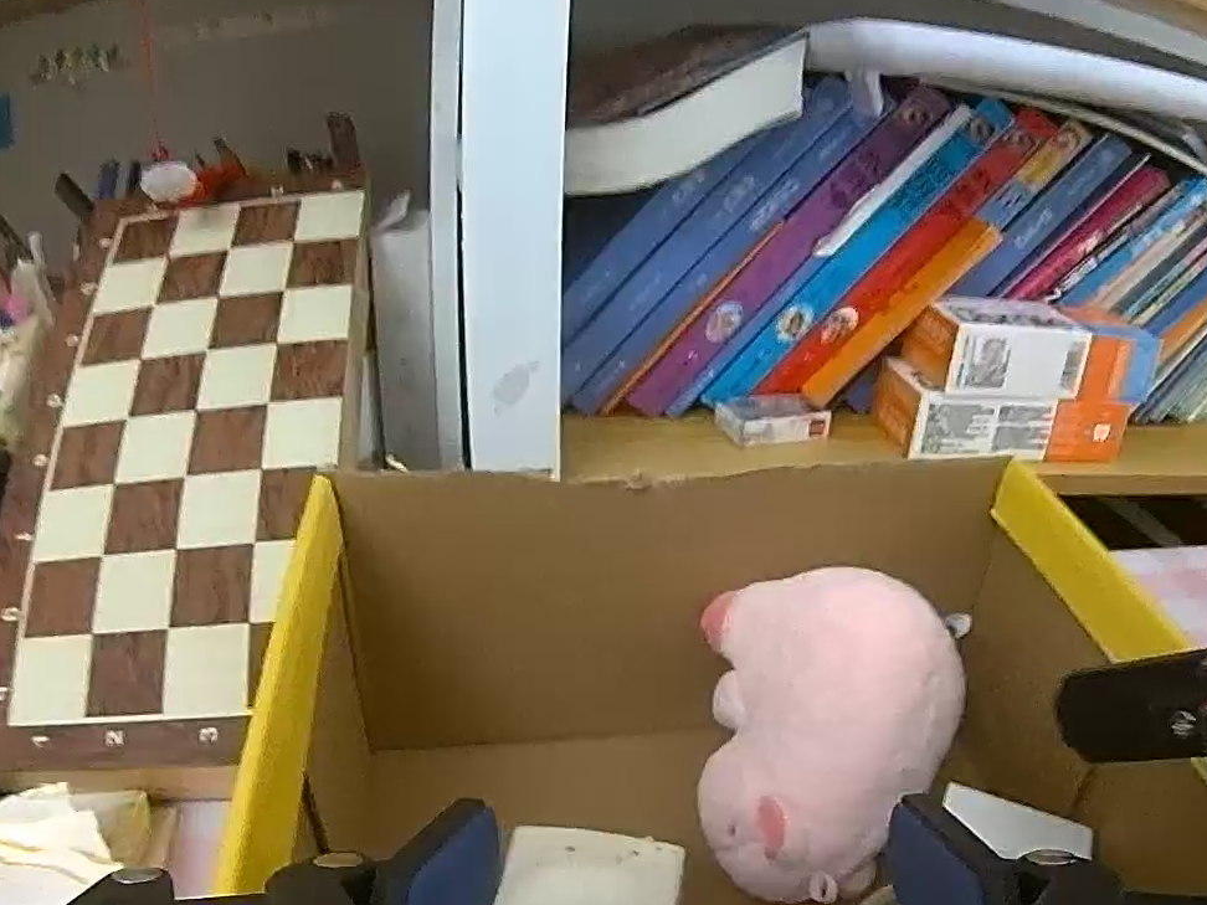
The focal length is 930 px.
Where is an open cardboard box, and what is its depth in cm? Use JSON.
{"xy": [280, 679], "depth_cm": 19.2}
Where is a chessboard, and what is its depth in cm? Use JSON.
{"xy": [186, 468], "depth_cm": 30.8}
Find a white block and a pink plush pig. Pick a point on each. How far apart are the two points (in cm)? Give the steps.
White block: pixel (590, 903), depth ~ 24.8 cm
Pink plush pig: pixel (832, 716), depth ~ 26.9 cm
Offset across the image ~ 8.6 cm
Depth offset = 26.9 - 24.8 = 2.1 cm
Distance = sqrt(offset across the image**2 + depth offset**2) = sqrt(8.6**2 + 2.1**2) = 8.9 cm
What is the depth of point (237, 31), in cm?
48.4
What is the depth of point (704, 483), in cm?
29.5
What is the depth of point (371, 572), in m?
0.287
